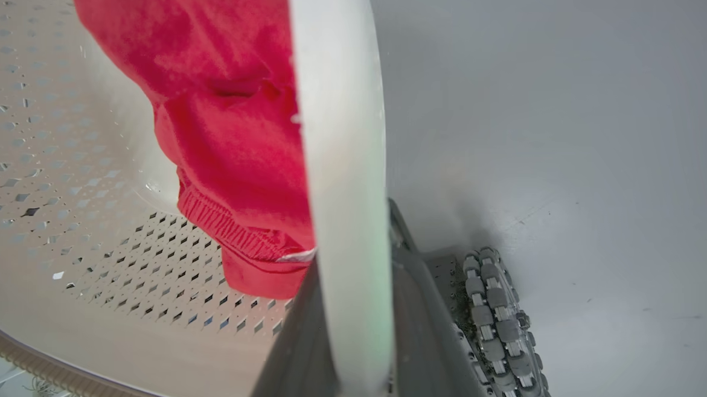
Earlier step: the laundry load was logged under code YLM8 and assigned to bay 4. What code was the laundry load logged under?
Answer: The laundry load was logged under code YLM8.
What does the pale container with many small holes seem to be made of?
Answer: It seems to be made of plastic.
At what distance from the camera does the point at (665,76) appear in mm?
Answer: About 292 millimeters.
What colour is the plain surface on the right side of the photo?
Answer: Grey.
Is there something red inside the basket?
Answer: Yes, there is.
What depth does the camera see the point at (526,117) at in mm?
Answer: About 340 millimeters.
How far off is the roller wheel near (500,324) from whoever took this picture in mm?
Answer: About 292 millimeters.
What is the direct line distance between the roller wheel near (500,324) and the point at (600,80) in mm?
Answer: About 285 millimeters.
